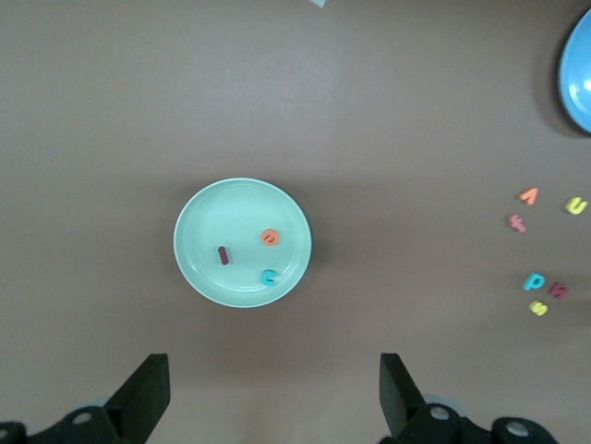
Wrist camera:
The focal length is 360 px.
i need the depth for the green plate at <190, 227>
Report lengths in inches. about 20.5 in
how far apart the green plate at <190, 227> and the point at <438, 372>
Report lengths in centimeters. about 49.3 cm
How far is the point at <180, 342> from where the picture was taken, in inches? about 22.9 in
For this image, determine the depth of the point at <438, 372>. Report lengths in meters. about 0.631 m
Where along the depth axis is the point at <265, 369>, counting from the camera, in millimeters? about 606 mm
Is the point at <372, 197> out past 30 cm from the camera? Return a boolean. true
